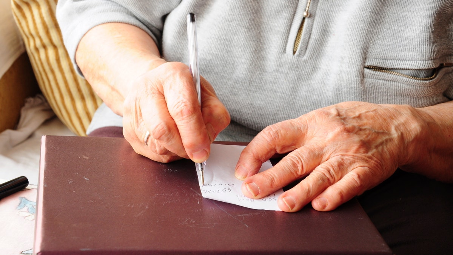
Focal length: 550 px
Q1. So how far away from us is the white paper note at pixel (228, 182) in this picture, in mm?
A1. Around 467mm.

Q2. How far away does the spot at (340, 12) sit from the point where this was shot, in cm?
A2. Estimated at 60.1cm.

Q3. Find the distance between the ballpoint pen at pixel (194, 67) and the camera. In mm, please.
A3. I'd estimate 459mm.

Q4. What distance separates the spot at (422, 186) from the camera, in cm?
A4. 59.4cm, roughly.

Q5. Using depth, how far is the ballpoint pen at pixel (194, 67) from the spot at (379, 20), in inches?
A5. Somewhere around 9.6in.

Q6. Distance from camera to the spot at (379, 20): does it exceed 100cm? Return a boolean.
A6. False

